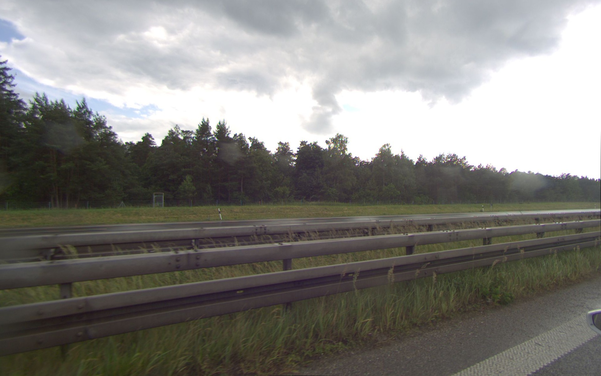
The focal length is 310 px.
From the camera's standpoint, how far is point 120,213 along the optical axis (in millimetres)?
30057

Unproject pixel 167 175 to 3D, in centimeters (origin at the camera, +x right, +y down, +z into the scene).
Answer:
(-2127, -225, 4842)

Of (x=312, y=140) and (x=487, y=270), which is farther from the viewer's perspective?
(x=312, y=140)

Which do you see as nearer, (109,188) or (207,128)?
(109,188)

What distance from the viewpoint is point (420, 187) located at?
75713mm

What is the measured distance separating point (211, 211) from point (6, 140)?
1151 inches

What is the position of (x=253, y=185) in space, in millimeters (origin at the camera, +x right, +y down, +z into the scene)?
(-8045, -806, 50548)

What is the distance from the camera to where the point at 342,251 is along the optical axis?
3719mm

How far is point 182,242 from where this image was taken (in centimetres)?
523

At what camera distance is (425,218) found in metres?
8.04

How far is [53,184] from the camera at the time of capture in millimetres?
37938

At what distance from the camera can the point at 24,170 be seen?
1389 inches

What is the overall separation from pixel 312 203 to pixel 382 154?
3216 centimetres

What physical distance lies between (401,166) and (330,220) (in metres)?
67.9

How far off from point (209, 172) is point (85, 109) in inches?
743

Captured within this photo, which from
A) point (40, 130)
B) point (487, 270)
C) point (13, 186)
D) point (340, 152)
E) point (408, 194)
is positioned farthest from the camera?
point (408, 194)

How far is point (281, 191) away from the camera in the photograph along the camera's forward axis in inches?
2130

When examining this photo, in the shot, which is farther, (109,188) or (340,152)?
(340,152)

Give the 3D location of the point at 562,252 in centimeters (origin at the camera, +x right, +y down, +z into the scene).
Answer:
(560, 128, 664)

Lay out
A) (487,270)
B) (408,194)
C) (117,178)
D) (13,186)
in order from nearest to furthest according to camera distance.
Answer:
(487,270) < (13,186) < (117,178) < (408,194)

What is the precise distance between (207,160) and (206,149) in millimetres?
4228

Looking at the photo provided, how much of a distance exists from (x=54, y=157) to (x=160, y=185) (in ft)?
46.2

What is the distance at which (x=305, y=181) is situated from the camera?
2394 inches
